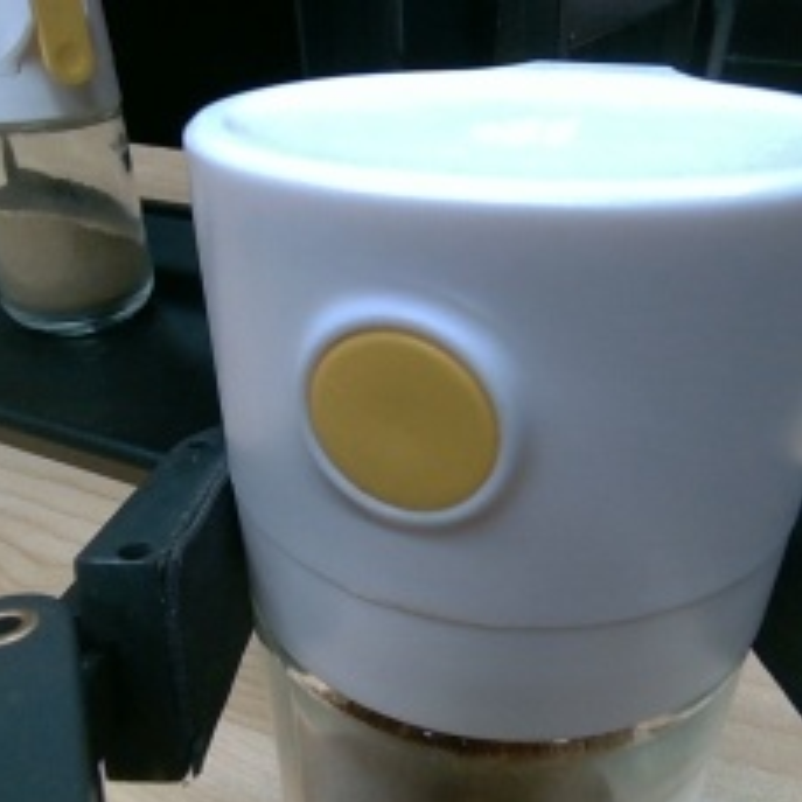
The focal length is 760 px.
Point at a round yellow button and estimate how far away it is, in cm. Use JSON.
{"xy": [404, 422], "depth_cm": 4.5}
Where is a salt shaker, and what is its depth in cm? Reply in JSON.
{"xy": [15, 54], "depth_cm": 23.6}
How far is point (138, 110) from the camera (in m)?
1.457
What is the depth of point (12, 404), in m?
0.251
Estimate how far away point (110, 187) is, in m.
0.279
